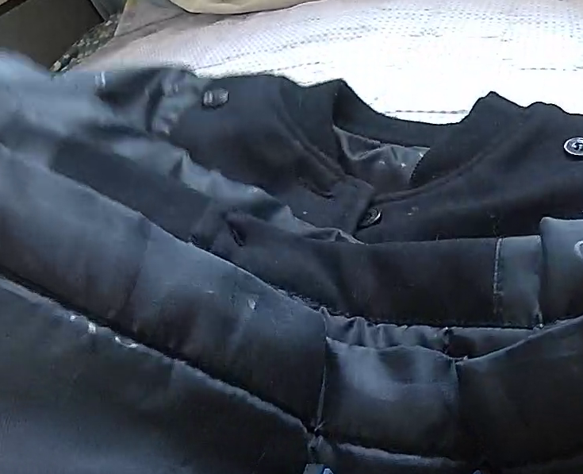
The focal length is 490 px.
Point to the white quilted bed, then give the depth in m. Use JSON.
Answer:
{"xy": [562, 24], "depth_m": 0.383}

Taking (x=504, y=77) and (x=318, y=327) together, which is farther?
(x=504, y=77)

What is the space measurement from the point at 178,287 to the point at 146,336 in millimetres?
13

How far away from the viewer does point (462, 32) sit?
15.93 inches

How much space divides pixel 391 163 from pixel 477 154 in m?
0.042

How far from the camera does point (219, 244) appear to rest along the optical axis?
0.177m

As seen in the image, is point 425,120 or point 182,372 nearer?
point 182,372

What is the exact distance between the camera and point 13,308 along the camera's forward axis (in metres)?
0.103

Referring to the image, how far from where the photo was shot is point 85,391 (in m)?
0.105

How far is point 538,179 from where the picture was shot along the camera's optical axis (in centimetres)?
17.7

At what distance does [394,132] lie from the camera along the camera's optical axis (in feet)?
0.861

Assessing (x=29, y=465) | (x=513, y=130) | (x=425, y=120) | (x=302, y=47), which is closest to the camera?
(x=29, y=465)

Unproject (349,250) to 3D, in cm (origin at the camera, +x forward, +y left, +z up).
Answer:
(16.3, -1.9, -0.5)

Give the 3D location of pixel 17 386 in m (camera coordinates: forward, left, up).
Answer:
(0.101, 0.068, -0.030)

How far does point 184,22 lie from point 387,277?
29.78 inches

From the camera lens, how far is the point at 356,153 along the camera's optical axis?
0.245 meters

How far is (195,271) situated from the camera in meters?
0.117

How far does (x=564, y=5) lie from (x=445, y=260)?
45.8 cm

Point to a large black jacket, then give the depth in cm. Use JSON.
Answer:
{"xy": [405, 325], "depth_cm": 14.0}
